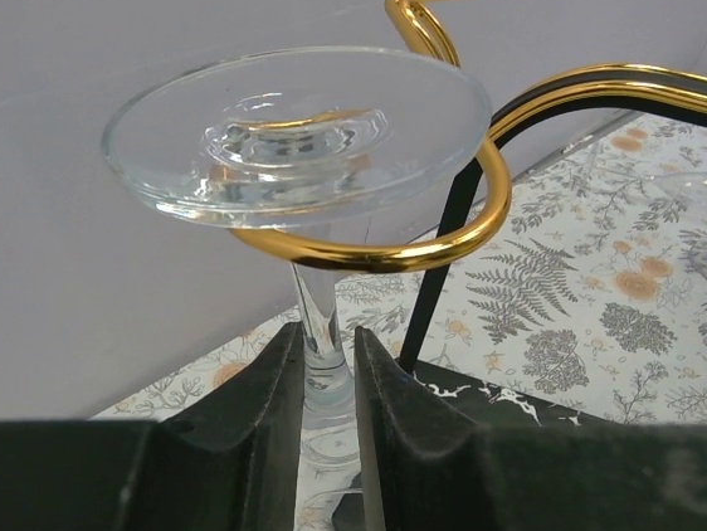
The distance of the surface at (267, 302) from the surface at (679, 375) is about 35.4 centimetres.
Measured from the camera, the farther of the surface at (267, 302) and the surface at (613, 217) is the surface at (613, 217).
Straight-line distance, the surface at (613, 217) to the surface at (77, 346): 55.1 centimetres.
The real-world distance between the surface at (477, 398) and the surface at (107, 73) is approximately 31.9 centimetres.
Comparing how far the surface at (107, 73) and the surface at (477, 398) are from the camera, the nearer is the surface at (107, 73).
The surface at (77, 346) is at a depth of 33.3 centimetres.
